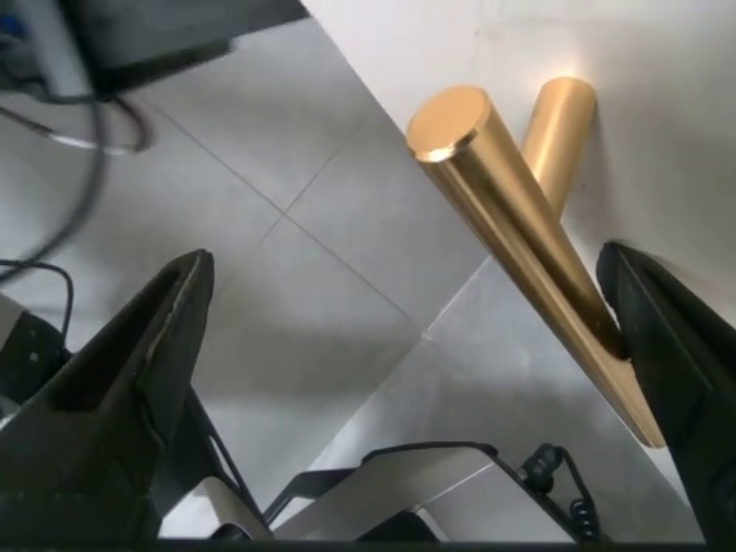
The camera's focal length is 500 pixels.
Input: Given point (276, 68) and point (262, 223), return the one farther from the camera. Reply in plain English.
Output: Between point (276, 68) and point (262, 223), the object deeper in the scene is point (262, 223).
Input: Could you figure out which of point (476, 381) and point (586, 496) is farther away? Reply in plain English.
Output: Of the two, point (476, 381) and point (586, 496), the farther is point (476, 381).
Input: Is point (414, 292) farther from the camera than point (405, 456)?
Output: Yes.
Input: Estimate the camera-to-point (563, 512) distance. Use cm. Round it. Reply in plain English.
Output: The estimated depth of point (563, 512) from the camera is 64 centimetres.
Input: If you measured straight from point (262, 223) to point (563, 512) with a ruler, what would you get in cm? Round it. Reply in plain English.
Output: Measured in 3D, the distance from point (262, 223) to point (563, 512) is 54 centimetres.
